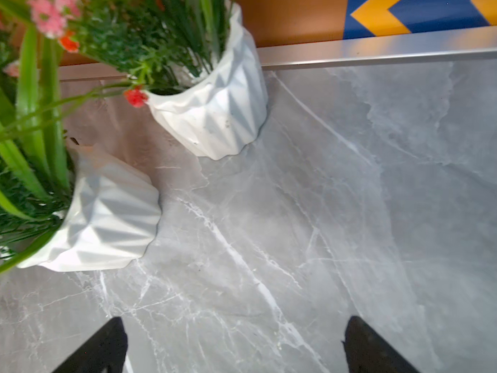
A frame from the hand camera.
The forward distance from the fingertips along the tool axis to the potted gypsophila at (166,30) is 3.1 in.
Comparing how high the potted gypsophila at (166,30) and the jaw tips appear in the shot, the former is higher.
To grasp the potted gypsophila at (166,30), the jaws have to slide left.
